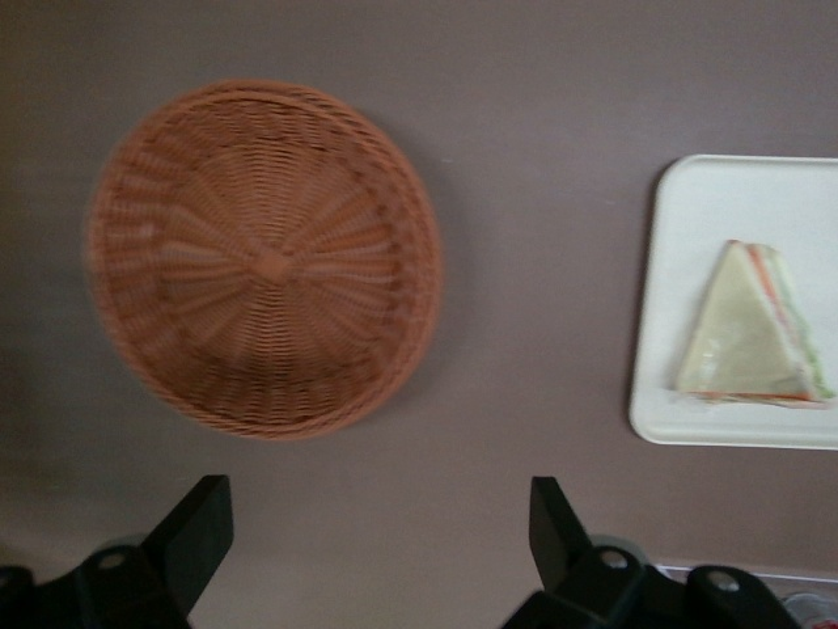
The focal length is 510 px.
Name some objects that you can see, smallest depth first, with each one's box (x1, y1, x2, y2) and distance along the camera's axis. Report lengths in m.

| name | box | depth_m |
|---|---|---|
| white rectangular tray | [630, 155, 838, 449] | 0.440 |
| brown wicker basket | [88, 81, 441, 439] | 0.451 |
| wrapped triangle sandwich | [676, 241, 834, 408] | 0.463 |

